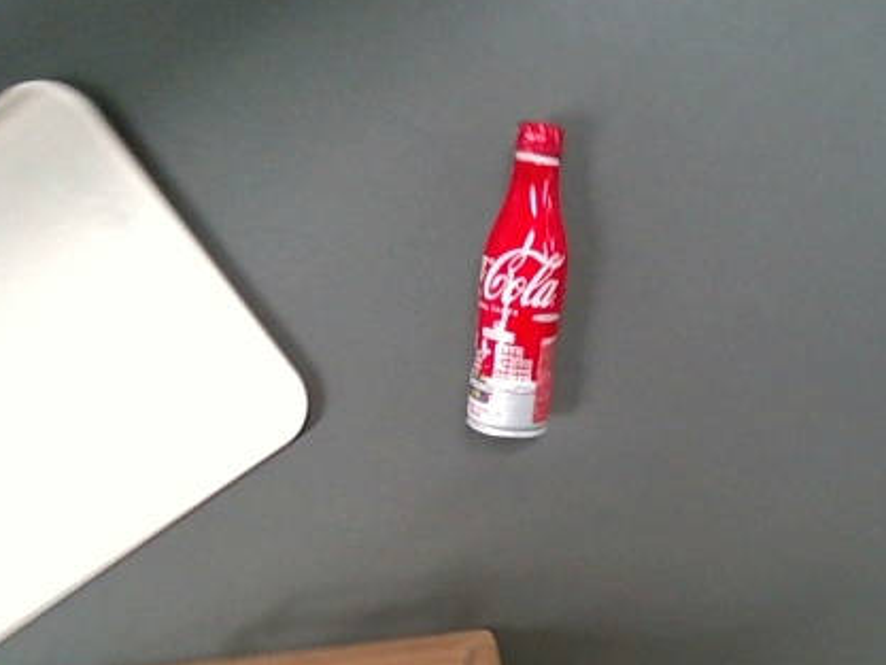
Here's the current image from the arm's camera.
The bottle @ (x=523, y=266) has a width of 48 mm.
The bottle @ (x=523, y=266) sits 468 mm from the camera.
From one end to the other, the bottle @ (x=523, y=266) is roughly 184 mm.
